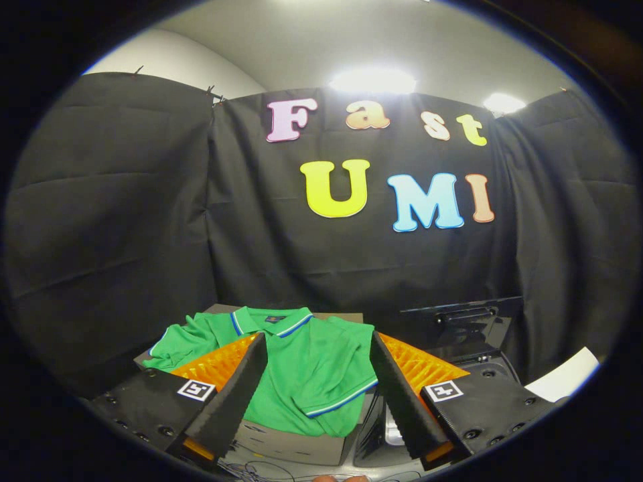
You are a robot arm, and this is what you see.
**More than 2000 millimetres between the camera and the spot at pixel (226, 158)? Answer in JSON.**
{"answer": false}

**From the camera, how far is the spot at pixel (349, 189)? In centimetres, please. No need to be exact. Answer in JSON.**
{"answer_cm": 94}

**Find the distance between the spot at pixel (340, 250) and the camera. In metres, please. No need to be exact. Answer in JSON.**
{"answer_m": 0.94}

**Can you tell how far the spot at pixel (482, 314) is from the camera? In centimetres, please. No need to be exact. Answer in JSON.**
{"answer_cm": 37}

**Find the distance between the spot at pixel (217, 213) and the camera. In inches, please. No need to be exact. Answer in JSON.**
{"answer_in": 34}

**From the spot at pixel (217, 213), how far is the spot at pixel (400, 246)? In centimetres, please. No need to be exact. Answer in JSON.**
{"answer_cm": 84}

